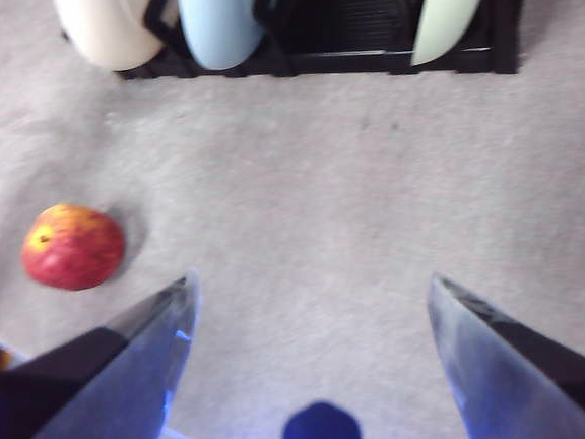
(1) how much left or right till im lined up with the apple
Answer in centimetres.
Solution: left 19.5
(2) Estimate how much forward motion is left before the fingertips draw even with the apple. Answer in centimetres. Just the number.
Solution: 21.8
